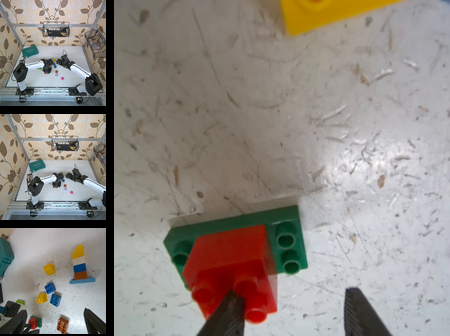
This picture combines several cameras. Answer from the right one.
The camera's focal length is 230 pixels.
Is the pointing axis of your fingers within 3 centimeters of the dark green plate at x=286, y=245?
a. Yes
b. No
a
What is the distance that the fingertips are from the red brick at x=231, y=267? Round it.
3 centimeters
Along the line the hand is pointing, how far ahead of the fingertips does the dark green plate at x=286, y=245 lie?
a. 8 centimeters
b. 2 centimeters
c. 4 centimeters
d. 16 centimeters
b
